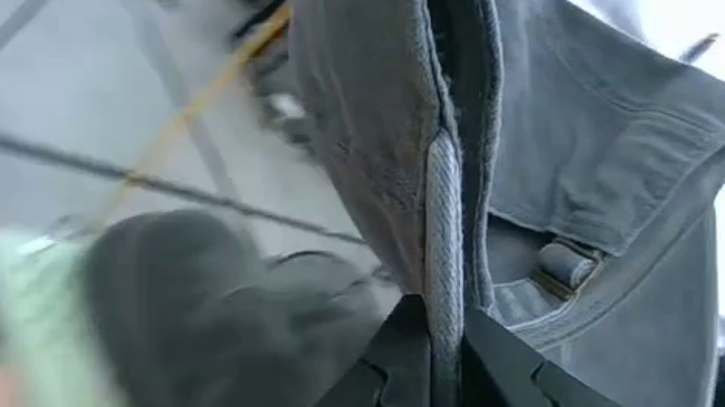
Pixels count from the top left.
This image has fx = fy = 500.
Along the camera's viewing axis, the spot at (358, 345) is 33 cm out.
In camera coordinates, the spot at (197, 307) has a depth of 31 cm.
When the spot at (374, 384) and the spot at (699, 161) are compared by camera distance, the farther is the spot at (699, 161).
